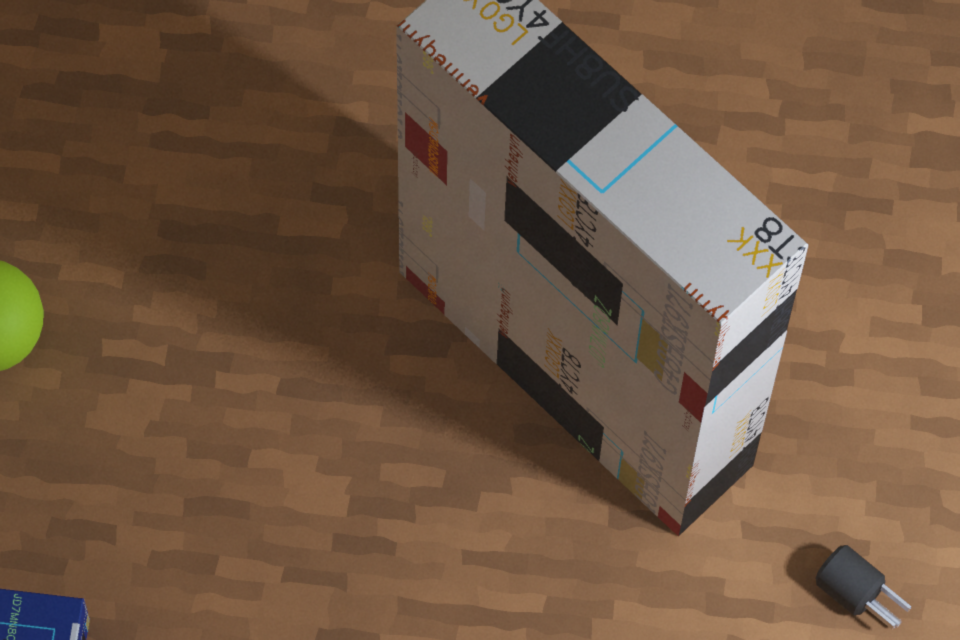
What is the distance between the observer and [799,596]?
190.2 cm

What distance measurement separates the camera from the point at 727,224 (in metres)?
1.660

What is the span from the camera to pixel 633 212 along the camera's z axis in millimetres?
1661

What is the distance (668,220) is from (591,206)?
0.036 m

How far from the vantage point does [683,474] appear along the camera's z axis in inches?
72.17

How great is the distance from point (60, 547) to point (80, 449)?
2.18 inches

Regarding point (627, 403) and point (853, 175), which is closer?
point (627, 403)

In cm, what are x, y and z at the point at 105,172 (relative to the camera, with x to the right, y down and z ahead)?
(-20.5, -8.1, 198.8)

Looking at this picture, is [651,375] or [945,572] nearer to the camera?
[651,375]

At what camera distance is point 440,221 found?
1851mm

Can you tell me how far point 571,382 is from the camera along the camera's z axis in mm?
1869

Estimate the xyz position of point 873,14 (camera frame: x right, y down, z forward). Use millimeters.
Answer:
(220, -171, 2033)

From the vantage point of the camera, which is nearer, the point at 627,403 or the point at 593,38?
the point at 627,403

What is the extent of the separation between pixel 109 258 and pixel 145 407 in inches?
3.51

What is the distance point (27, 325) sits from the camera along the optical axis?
1908 mm

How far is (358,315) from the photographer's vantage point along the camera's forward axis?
1958mm

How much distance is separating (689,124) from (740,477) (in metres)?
0.209
